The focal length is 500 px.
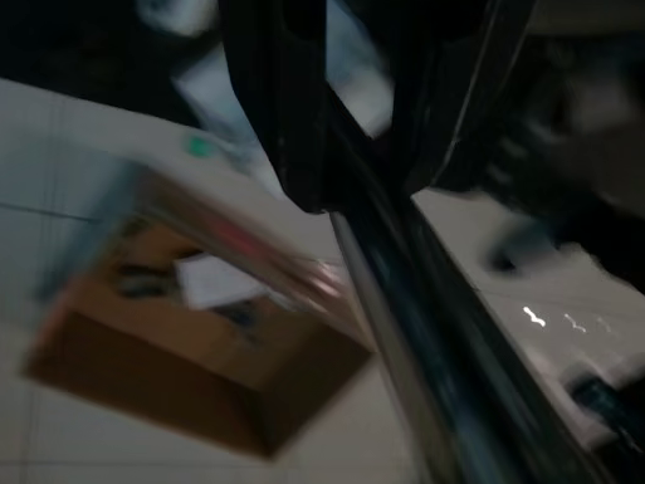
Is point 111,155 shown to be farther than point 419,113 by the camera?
Yes

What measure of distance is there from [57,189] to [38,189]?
2.3cm

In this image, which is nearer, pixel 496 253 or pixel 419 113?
pixel 419 113

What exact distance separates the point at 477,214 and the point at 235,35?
2.805 ft

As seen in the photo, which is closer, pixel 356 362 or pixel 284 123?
pixel 284 123

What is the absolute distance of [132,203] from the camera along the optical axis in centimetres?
58.2

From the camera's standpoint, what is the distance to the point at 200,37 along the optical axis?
619mm

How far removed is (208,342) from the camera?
81.3 centimetres

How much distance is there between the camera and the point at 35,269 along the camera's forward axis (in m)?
0.690

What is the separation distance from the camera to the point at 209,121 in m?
0.644

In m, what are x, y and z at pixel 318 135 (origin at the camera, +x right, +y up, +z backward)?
(-0.001, 0.017, -0.078)

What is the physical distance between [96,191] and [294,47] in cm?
67.1

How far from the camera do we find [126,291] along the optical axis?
695 millimetres

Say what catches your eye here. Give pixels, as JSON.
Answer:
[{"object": "dark pole", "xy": [435, 365]}]

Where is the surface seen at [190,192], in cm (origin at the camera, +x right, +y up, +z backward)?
(-18.6, 6.9, -69.7)

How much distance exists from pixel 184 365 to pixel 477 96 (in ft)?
2.637

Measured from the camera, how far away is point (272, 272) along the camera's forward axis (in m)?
0.673

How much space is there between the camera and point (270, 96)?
0.236 feet
